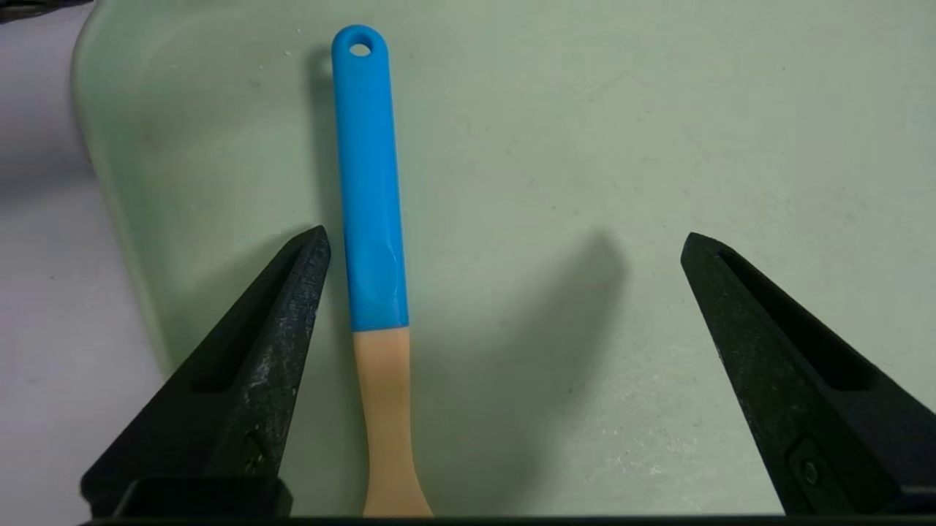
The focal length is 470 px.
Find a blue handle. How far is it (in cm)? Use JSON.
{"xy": [362, 71], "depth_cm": 12.2}
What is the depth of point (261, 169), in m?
0.128
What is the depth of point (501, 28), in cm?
14.6
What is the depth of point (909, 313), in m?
0.164
